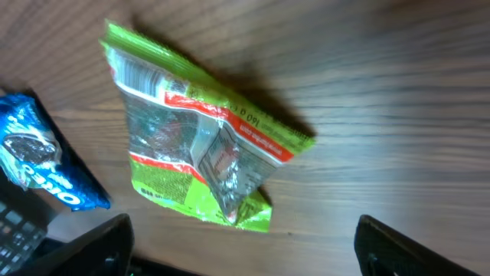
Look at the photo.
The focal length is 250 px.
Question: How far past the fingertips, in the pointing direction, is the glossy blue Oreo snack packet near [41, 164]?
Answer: Looks like 17.2 cm.

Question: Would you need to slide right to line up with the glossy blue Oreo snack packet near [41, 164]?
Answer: no

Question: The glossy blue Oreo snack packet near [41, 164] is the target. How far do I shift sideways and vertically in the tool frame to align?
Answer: Go 23.4 cm left and 7.6 cm down.

